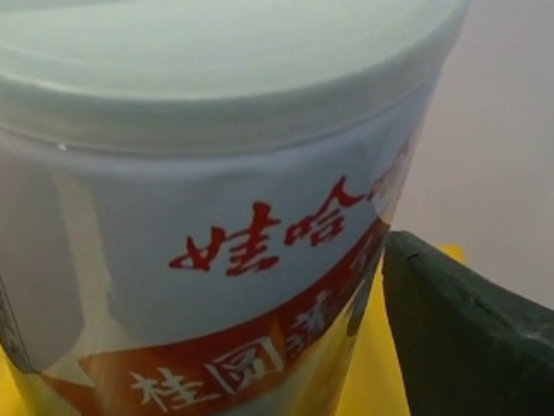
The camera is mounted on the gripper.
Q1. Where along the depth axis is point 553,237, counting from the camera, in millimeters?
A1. 303 millimeters

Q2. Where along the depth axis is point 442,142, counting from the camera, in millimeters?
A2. 272 millimeters

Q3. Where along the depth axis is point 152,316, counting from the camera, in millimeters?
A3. 73 millimeters

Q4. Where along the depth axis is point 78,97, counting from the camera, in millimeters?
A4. 55 millimeters

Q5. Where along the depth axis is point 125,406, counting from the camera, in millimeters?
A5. 89 millimeters

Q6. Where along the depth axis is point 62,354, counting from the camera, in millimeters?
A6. 84 millimeters

